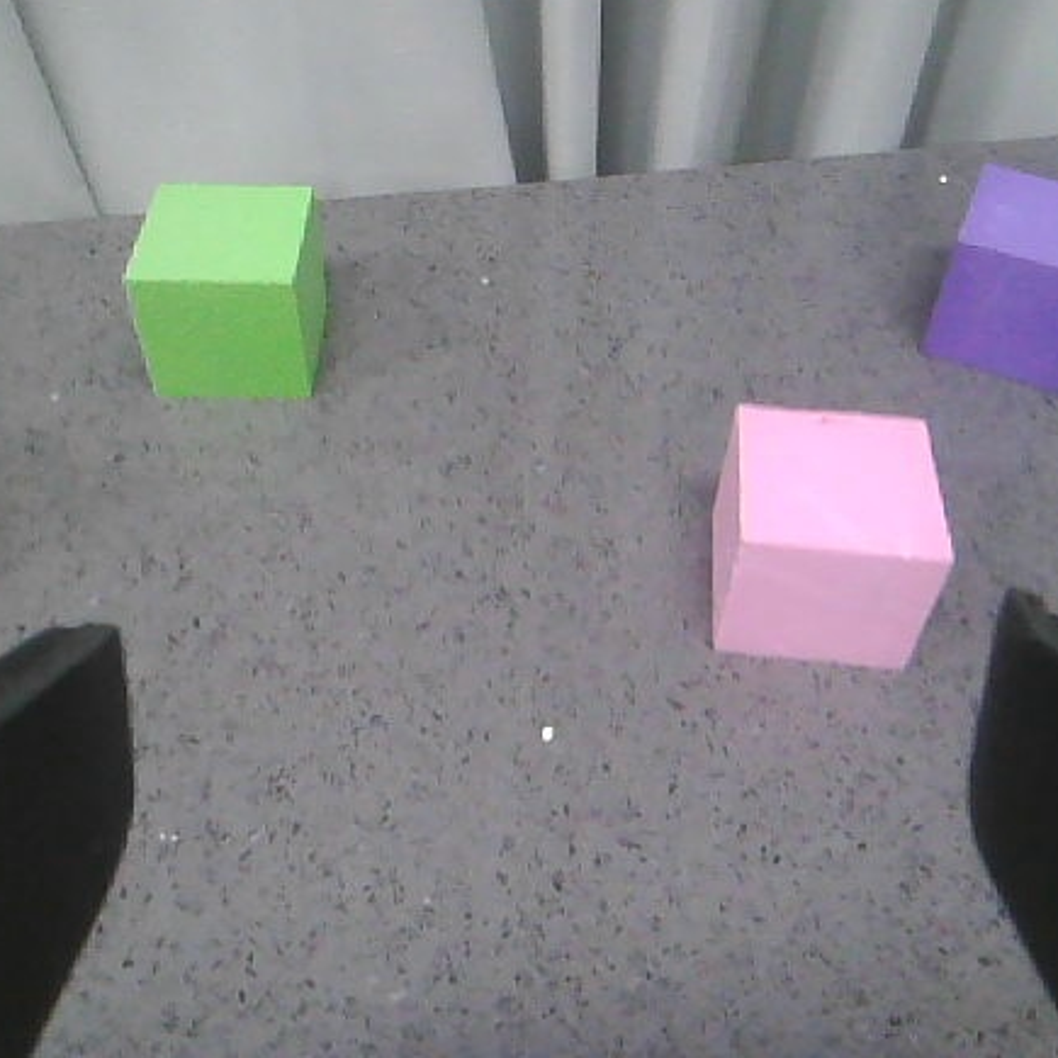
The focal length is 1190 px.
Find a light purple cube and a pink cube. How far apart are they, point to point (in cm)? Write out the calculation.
Light purple cube: pixel (1022, 305), depth ≈ 46.6 cm
Pink cube: pixel (833, 553), depth ≈ 35.0 cm
Difference across the image ≈ 13.1 cm
Depth difference = 46.6 − 35.0 = 11.6 cm
Distance = √(difference across the image² + depth difference²) = √(13.1² + 11.6²) = 17.5 cm
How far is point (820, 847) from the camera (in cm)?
34.6
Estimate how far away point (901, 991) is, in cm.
31.9
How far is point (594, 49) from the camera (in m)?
0.556
